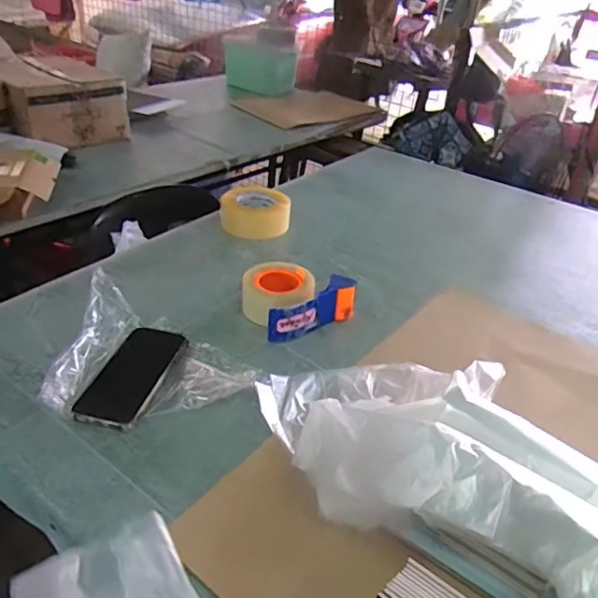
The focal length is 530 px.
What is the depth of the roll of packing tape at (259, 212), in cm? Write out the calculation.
Opposite edges: (219, 212), (290, 212)
Real span parallel to the image plane ≈ 14.3 cm
Apparent span = 290 − 219 = 71 px
Distance from the camera = focal length × real span / apparent span = 530 × 14.3 / 71 = 106.7 cm
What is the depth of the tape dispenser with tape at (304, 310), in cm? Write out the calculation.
Opposite edges: (241, 302), (354, 302)
Real span parallel to the image plane ≈ 17.0 cm
Apparent span = 354 − 241 = 113 px
Distance from the camera = focal length × real span / apparent span = 530 × 17.0 / 113 = 79.7 cm
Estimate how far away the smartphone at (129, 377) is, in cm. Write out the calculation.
Opposite edges: (169, 331), (96, 422)
Real span parallel to the image plane ≈ 14.5 cm
Apparent span = √((169 − 96)² + (422 − 331)²) = 117 px
Distance from the camera = focal length × real span / apparent span = 530 × 14.5 / 117 = 65.7 cm
